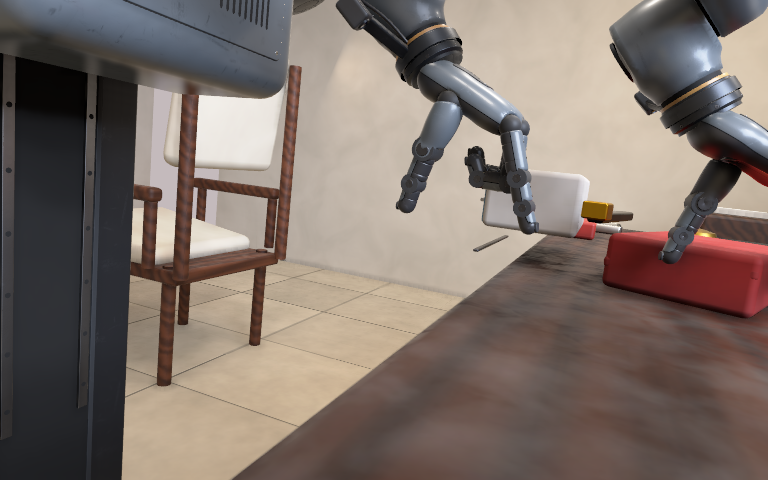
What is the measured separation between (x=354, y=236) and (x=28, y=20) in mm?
3764

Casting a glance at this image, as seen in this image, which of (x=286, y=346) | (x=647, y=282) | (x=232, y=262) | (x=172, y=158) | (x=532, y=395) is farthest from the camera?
(x=286, y=346)

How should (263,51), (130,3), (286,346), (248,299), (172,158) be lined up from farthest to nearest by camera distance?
(248,299), (286,346), (172,158), (263,51), (130,3)

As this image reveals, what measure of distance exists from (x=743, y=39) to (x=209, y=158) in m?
3.07

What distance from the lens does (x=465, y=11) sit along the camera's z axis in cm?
358.4

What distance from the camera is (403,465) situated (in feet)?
0.59

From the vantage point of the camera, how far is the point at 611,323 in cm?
40.6

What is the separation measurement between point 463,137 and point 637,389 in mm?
3516

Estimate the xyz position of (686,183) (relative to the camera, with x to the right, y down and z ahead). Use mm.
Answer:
(1864, -348, 3148)

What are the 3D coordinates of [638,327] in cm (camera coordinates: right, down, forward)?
(20.0, 6.9, 40.3)

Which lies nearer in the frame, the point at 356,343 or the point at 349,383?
the point at 349,383

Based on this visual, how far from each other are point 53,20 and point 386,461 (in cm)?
33.0

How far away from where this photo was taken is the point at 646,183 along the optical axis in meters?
3.23

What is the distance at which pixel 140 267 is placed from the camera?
184.3cm

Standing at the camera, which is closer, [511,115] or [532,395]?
[532,395]

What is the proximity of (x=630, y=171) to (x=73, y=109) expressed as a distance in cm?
334.3

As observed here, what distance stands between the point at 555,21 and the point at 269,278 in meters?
2.62

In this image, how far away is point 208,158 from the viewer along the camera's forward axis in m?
1.91

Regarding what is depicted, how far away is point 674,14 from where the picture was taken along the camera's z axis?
43.1 cm

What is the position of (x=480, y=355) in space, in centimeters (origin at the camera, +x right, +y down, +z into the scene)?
(5.6, 6.8, 29.9)

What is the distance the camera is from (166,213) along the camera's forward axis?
2.43 m

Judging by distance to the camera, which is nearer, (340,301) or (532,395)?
(532,395)

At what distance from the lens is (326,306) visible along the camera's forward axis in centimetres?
314.7
